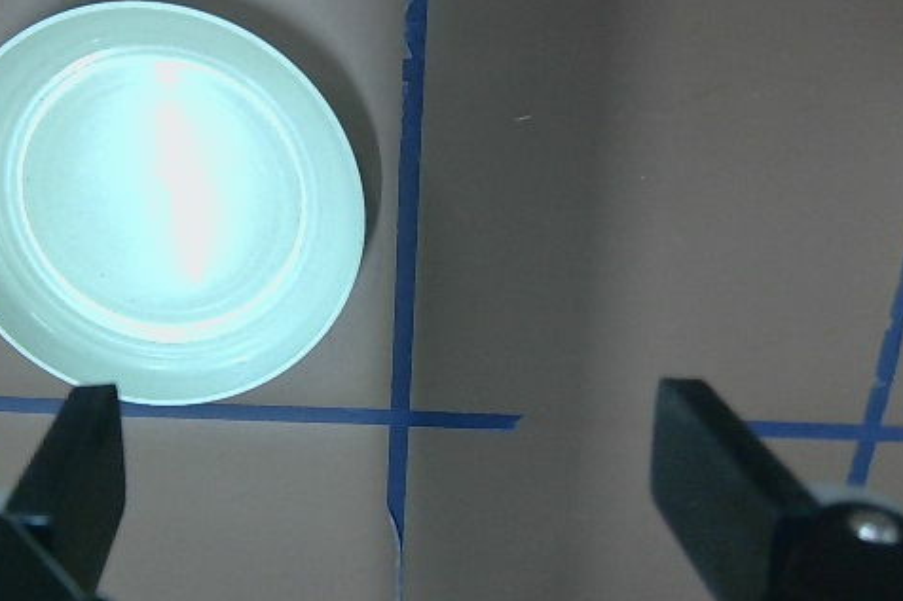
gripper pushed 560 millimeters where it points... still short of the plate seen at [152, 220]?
no
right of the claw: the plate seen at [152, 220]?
no
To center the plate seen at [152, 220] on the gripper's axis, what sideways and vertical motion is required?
99 millimeters left / 31 millimeters down
